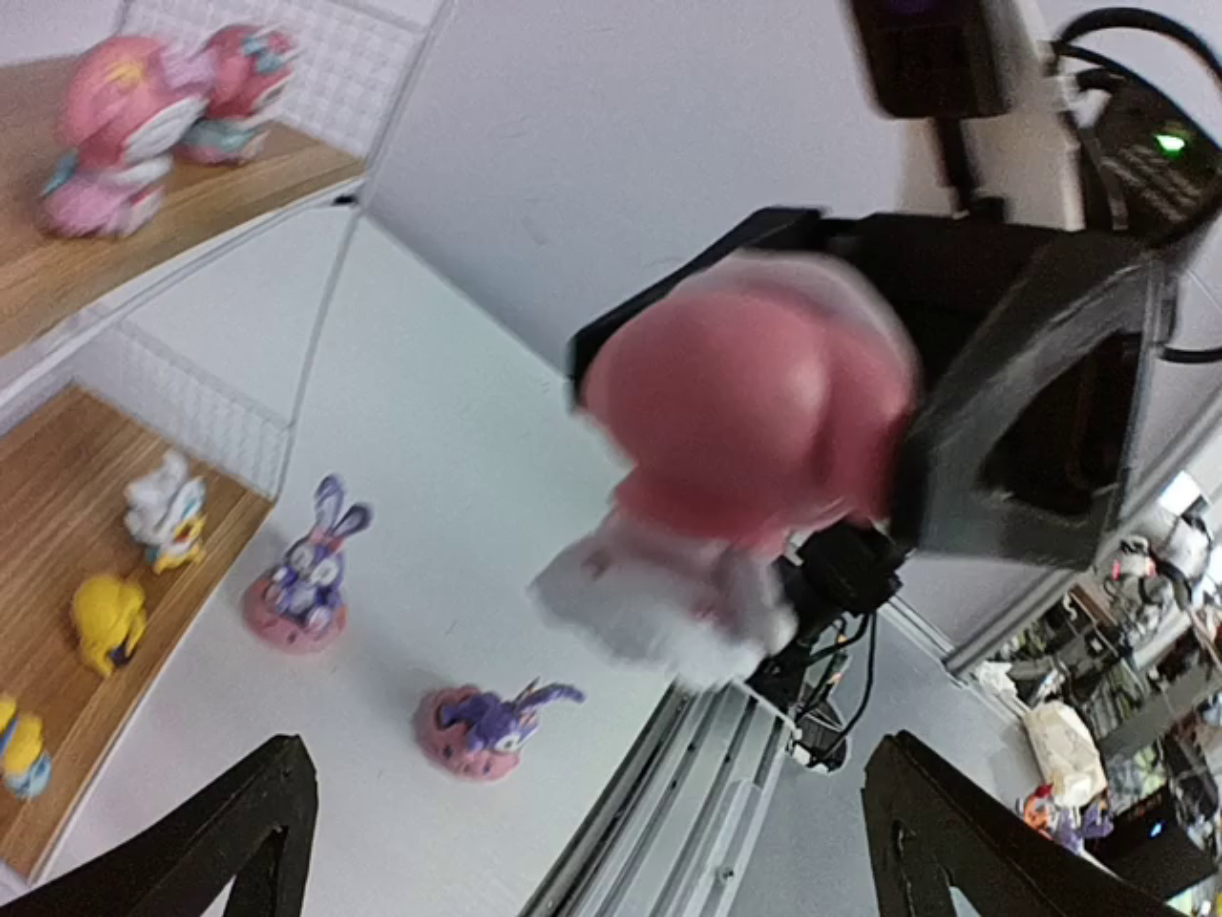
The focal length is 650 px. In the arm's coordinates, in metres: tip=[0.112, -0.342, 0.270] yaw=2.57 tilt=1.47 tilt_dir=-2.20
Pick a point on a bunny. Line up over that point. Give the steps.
Bunny: pixel (302, 587)
Where the gripper would land: below the image
Offset right in the image ≈ -0.069 m
Offset up in the image ≈ 0.204 m
Image right, in the arm's axes = (cos(yaw), sin(yaw)) = (cos(2.57), sin(2.57)) = (-0.841, 0.541)
Image up, in the arm's axes = (-sin(yaw), cos(yaw)) = (-0.541, -0.841)
Move = offset right × image right + offset up × image up = -0.069 × (-0.841, 0.541) + 0.204 × (-0.541, -0.841) = (-0.052, -0.209) m
Target = tip + move = (0.112, -0.342) + (-0.052, -0.209) = (0.060, -0.551) m
Length of the move = √((-0.052)² + (-0.209)²) = 0.215 m
Lined up before the move (within 0.02 m)? 0.215 ≥ 0.02, so no
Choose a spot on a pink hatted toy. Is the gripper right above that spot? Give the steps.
Pink hatted toy: pixel (252, 56)
Where the gripper would land: below the image
Offset right in the image ≈ -0.160 m
Offset up in the image ≈ 0.169 m
Image right, in the arm's axes = (cos(yaw), sin(yaw)) = (cos(2.57), sin(2.57)) = (-0.841, 0.541)
Image up, in the arm's axes = (-sin(yaw), cos(yaw)) = (-0.541, -0.841)
Move = offset right × image right + offset up × image up = -0.160 × (-0.841, 0.541) + 0.169 × (-0.541, -0.841) = (0.043, -0.229) m
Target = tip + move = (0.112, -0.342) + (0.043, -0.229) = (0.155, -0.571) m
Length of the move = √(0.043² + (-0.229)²) = 0.233 m
Lined up (within 0.02 m)? 0.233 ≥ 0.02, so no
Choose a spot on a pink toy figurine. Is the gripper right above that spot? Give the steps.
Pink toy figurine: pixel (757, 392)
Where the gripper would land: below the image
Offset right in the image ≈ -0.010 m
Offset up in the image ≈ 0.022 m
Image right, in the arm's axes = (cos(yaw), sin(yaw)) = (cos(2.57), sin(2.57)) = (-0.841, 0.541)
Image up, in the arm's axes = (-sin(yaw), cos(yaw)) = (-0.541, -0.841)
Move = offset right × image right + offset up × image up = -0.010 × (-0.841, 0.541) + 0.022 × (-0.541, -0.841) = (-0.003, -0.024) m
Target = tip + move = (0.112, -0.342) + (-0.003, -0.024) = (0.109, -0.366) m
Length of the move = √((-0.003)² + (-0.024)²) = 0.024 m
Lined up (within 0.02 m)? 0.024 ≥ 0.02, so no
